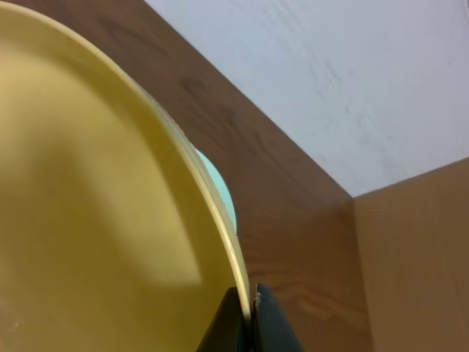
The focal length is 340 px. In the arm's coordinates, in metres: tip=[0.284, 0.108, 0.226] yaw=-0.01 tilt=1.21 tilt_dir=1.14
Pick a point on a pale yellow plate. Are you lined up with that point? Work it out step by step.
Pale yellow plate: at (64, 212)
Going straight down, the gripper lands at: (181, 326)
Offset right in the image ≈ -0.039 m
Offset up in the image ≈ 0.032 m
Image right, in the arm's axes = (cos(yaw), sin(yaw)) = (cos(-0.01), sin(-0.01)) = (1.000, -0.010)
Image up, in the arm's axes = (-sin(yaw), cos(yaw)) = (0.010, 1.000)
Move = offset right × image right + offset up × image up = -0.039 × (1.000, -0.010) + 0.032 × (0.010, 1.000) = (-0.039, 0.032) m
Target = tip + move = (0.284, 0.108) + (-0.039, 0.032) = (0.245, 0.140) m
Distance to move = √((-0.039)² + 0.032²) = 0.050 m
Lined up (within 0.02 m)? 0.050 ≥ 0.02, so no
